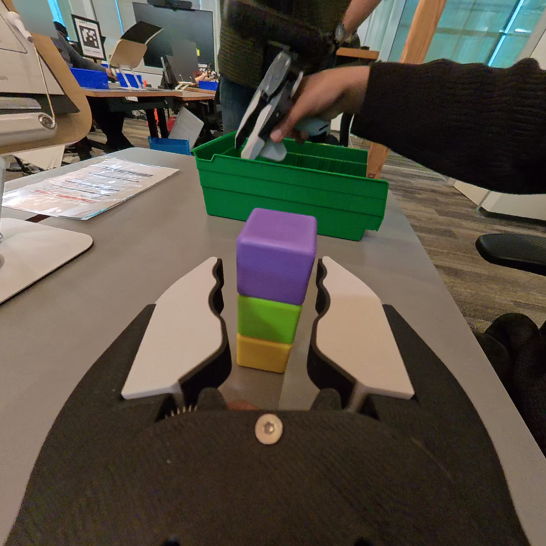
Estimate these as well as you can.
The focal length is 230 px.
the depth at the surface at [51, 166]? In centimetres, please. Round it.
191
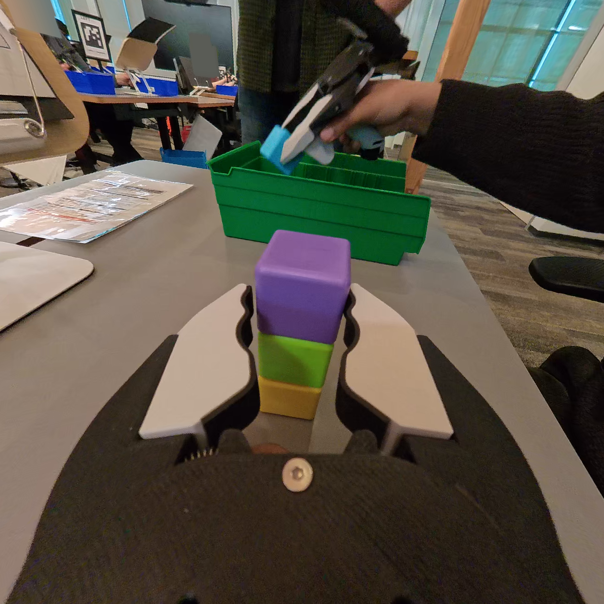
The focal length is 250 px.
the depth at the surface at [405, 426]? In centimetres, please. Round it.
6
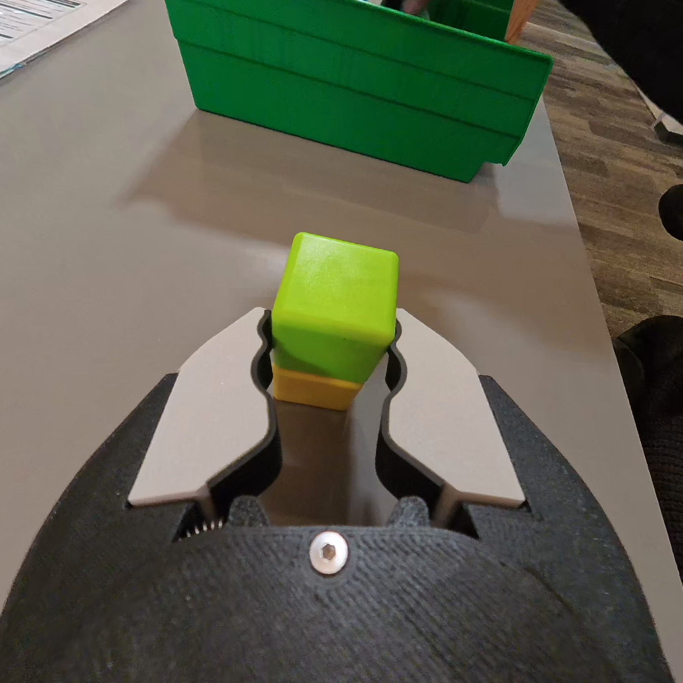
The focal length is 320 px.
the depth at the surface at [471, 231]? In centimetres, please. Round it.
27
